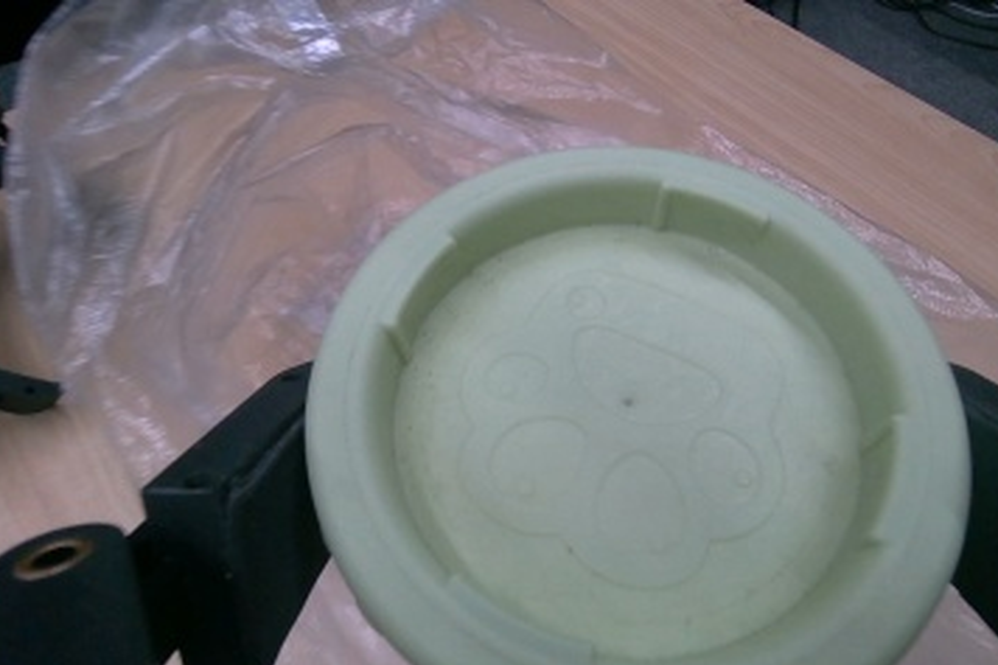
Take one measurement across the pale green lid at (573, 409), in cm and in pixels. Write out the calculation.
True span: about 7.7 cm
Opposite edges: (309, 409), (960, 409)
Apparent span = 960 - 309 = 651 px
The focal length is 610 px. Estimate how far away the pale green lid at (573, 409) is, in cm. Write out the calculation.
Distance from the camera = focal length * true span / apparent span = 610 * 7.7 / 651 = 7.2 cm
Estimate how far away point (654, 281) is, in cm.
8.8
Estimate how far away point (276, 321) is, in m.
0.285
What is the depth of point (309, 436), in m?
0.070
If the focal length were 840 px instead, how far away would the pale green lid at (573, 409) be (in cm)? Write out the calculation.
Distance from the camera = focal length * true span / apparent span = 840 * 7.7 / 651 = 9.9 cm
